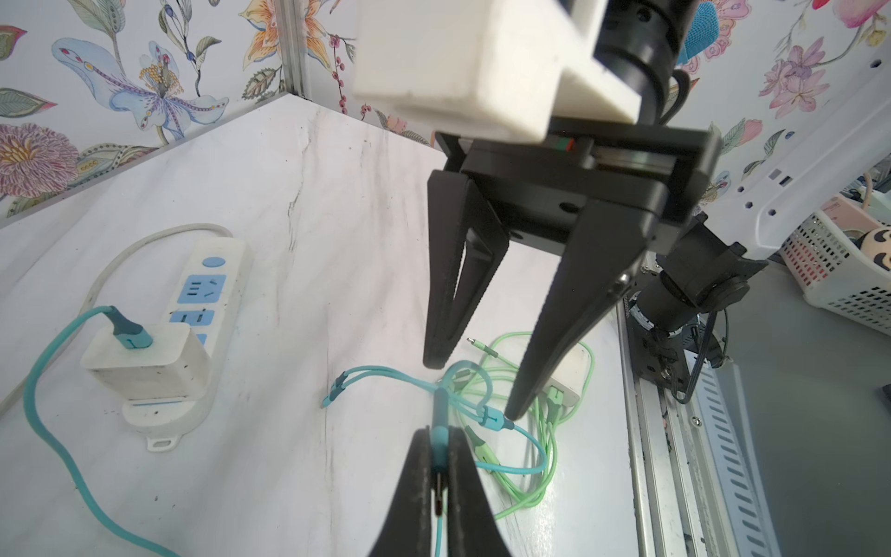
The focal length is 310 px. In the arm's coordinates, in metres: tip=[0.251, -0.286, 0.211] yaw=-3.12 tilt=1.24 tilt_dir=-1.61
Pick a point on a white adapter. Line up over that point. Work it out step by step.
White adapter: at (165, 379)
Going straight down, the gripper lands at: (391, 536)
Gap right in the image ≈ -0.170 m
Gap up in the image ≈ 0.071 m
Image right, in the arm's axes = (cos(yaw), sin(yaw)) = (cos(-3.12), sin(-3.12)) = (-1.000, -0.022)
Image up, in the arm's axes = (-sin(yaw), cos(yaw)) = (0.022, -1.000)
Move = gap right × image right + gap up × image up = -0.170 × (-1.000, -0.022) + 0.071 × (0.022, -1.000) = (0.172, -0.067) m
Target = tip + move = (0.251, -0.286) + (0.172, -0.067) = (0.423, -0.353) m
Distance to move = √(0.172² + (-0.067)²) = 0.185 m
Lined up to begin with (within 0.02 m)? 0.185 ≥ 0.02, so no
